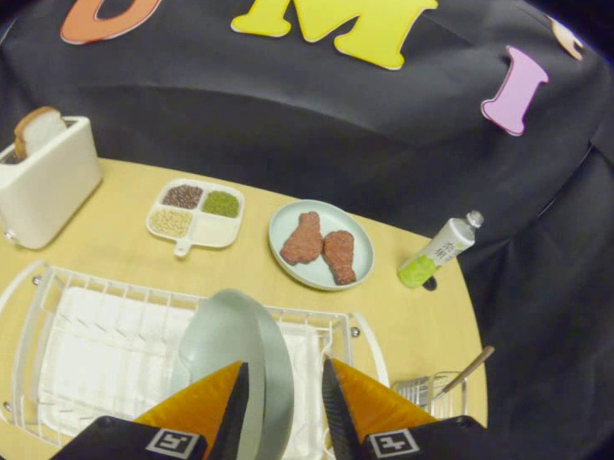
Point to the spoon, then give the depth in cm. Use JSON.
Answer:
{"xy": [467, 370], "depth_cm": 22.0}

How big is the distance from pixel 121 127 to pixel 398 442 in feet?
2.210

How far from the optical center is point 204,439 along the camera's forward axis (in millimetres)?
58

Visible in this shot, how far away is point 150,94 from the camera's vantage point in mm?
403

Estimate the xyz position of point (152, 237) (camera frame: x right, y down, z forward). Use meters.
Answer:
(-0.237, 0.008, 0.372)

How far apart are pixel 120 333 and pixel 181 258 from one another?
15.6 cm

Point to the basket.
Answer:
[425,391]

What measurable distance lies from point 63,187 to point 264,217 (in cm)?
36.2

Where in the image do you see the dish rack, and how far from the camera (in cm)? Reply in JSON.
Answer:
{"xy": [95, 345], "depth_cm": 22.3}

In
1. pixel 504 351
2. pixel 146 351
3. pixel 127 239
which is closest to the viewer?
pixel 146 351

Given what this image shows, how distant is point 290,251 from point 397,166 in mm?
352

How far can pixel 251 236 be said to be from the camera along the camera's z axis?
44.5 cm

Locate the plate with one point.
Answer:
(238, 353)

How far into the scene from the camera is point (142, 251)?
1.142ft

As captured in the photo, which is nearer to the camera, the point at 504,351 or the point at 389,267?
the point at 389,267

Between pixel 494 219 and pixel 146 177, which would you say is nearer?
pixel 146 177

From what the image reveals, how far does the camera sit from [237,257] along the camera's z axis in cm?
40.5

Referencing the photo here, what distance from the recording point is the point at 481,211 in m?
0.688

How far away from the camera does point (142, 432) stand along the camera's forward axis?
0.163 ft

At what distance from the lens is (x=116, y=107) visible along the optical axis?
40.2 cm

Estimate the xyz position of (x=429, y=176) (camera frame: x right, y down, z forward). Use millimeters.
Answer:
(299, -158, 608)
